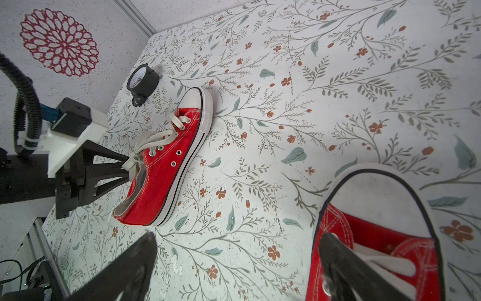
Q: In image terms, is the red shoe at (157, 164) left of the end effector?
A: yes
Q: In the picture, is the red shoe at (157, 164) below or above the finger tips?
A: above
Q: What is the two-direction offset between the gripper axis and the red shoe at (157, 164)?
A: 5 inches to the left and 2 inches down
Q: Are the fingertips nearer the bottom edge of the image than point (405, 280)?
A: no
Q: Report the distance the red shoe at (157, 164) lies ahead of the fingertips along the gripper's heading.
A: approx. 6 inches
